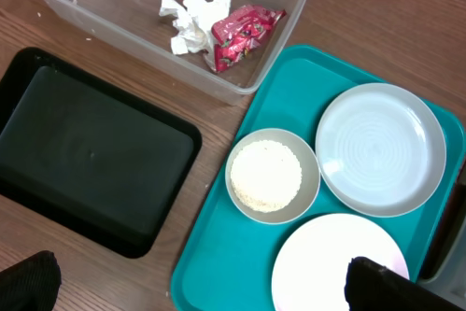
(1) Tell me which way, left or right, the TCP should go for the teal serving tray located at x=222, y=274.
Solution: right
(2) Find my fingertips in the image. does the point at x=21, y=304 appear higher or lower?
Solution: lower
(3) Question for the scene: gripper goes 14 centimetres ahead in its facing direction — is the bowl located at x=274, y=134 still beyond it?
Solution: yes
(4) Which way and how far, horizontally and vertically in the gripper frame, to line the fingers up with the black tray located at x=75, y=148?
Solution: left by 17.8 centimetres / down by 9.6 centimetres
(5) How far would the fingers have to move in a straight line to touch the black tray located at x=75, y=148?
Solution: around 37.2 centimetres
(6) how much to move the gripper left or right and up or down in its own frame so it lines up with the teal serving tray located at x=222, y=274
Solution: right by 2.6 centimetres / down by 24.7 centimetres
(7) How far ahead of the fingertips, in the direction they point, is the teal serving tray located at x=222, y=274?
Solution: around 23.2 centimetres
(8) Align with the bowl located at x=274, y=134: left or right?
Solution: right
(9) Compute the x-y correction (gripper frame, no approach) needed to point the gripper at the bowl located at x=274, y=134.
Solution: right by 9.2 centimetres / down by 7.0 centimetres
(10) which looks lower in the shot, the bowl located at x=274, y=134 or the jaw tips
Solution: the jaw tips
